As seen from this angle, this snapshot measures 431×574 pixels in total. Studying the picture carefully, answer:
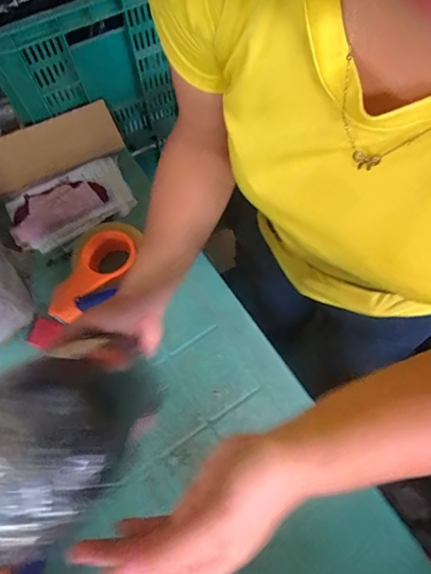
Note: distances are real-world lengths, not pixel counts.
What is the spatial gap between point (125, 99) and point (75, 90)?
0.10 m

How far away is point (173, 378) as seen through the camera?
22.36 inches

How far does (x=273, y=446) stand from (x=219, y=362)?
35.4 centimetres

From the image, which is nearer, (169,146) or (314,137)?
(314,137)

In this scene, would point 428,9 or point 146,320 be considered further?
point 146,320

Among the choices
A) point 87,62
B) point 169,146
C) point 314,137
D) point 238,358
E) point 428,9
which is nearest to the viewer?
point 428,9

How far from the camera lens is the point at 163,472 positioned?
20.47 inches

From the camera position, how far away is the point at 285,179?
0.28 metres

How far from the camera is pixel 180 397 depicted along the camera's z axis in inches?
21.86

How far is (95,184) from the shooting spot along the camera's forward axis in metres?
0.67

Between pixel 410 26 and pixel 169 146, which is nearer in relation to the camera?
pixel 410 26

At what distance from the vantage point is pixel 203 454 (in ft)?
1.72

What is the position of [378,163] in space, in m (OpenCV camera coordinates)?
(0.092, -0.070, 0.223)

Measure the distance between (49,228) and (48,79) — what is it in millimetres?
261

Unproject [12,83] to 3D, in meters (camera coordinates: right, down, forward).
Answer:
(-0.330, -0.331, 0.645)

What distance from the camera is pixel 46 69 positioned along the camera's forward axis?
0.66 m

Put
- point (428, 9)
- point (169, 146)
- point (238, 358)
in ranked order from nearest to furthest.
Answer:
point (428, 9) < point (169, 146) < point (238, 358)

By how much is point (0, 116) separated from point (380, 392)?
3.127 feet

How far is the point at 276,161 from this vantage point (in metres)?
0.27

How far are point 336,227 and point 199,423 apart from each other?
36.3cm

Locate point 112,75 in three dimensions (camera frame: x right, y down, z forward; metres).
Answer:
(-0.188, -0.385, 0.721)

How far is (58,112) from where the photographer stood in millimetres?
729

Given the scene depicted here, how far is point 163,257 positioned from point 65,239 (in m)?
0.28
